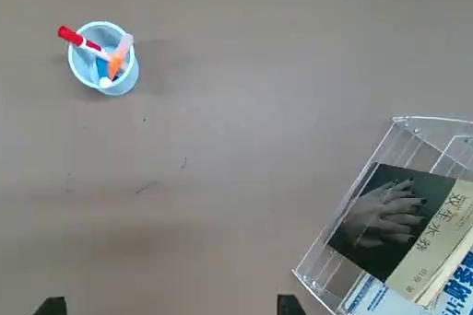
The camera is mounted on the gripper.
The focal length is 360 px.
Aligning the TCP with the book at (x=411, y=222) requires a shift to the right.
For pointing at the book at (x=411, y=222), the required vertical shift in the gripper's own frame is down.
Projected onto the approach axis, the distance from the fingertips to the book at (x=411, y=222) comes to 31.7 centimetres.
